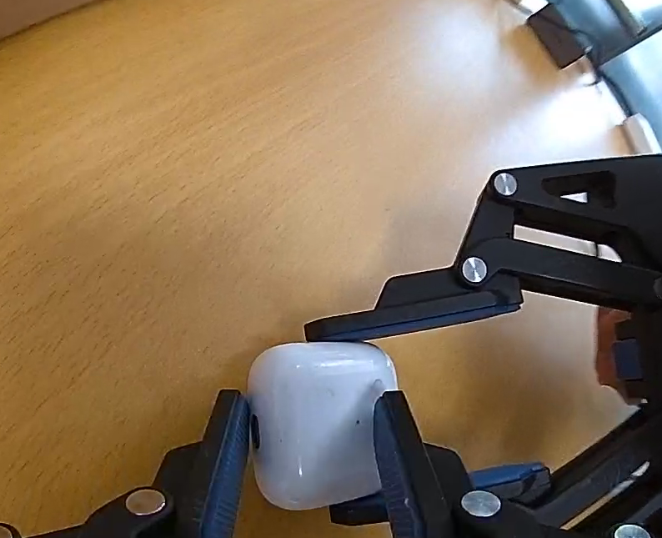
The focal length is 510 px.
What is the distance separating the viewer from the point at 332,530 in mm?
160

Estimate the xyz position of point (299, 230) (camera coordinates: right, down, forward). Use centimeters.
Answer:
(-1.2, -1.5, 19.7)

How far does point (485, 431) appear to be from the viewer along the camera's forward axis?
0.743ft

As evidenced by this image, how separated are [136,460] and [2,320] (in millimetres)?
54

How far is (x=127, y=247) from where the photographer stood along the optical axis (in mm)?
151

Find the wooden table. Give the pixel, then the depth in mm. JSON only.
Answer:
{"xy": [66, 238], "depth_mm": 138}

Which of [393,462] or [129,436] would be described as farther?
[129,436]

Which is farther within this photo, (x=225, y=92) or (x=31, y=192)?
(x=225, y=92)

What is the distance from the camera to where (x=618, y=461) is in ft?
0.389

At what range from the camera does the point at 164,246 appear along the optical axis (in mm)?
159

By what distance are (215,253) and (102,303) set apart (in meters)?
0.044

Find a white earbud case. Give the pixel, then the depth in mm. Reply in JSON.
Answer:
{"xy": [316, 446], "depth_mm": 120}

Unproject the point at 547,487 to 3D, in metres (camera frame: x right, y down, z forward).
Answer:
(0.061, 0.060, 0.125)

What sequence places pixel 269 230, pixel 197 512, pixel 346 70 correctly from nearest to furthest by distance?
pixel 197 512, pixel 269 230, pixel 346 70

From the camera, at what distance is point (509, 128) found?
36.1 centimetres

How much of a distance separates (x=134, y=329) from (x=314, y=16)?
0.650 ft

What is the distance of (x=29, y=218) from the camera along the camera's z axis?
0.133 meters

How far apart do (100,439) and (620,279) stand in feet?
0.508

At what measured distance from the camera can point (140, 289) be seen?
149 millimetres
